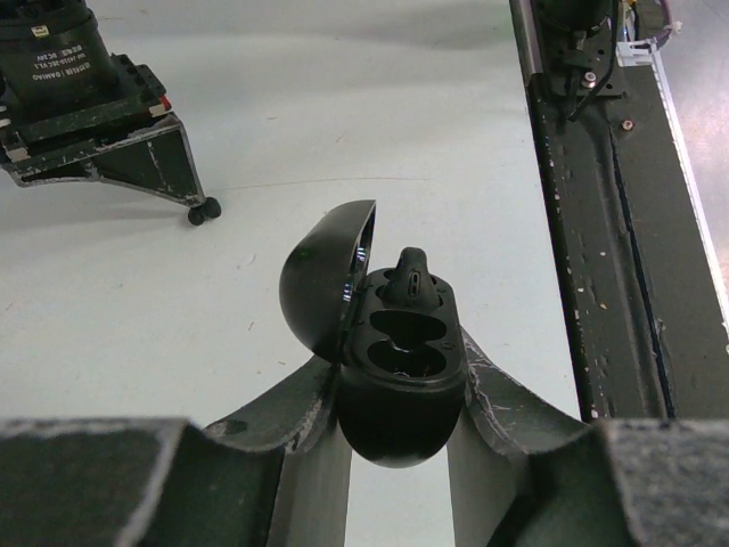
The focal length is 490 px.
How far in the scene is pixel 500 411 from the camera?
8.2 centimetres

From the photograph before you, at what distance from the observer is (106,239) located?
40.9 centimetres

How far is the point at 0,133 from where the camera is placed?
0.952ft

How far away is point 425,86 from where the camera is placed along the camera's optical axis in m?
0.450

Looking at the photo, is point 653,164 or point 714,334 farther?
point 653,164

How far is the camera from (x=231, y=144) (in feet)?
1.428

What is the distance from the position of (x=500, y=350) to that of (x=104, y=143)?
305 millimetres

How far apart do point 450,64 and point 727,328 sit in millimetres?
332

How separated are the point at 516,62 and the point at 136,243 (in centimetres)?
37.5

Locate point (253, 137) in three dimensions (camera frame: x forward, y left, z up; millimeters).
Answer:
(437, 95, 119)

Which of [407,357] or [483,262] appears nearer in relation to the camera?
[407,357]

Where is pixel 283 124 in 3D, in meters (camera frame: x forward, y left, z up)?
(0.440, 0.071, 0.131)

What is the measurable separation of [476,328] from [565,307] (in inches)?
3.02

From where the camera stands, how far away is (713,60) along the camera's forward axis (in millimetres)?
446

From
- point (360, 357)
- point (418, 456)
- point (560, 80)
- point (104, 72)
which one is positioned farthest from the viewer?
point (560, 80)

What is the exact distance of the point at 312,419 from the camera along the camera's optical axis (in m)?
0.079

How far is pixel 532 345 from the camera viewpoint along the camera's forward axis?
36.6 cm

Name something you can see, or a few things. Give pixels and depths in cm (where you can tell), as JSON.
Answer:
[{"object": "black earbud", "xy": [412, 272], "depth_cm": 11.6}, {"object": "rail", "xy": [607, 227], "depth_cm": 39.3}, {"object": "black charging case", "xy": [400, 410]}]
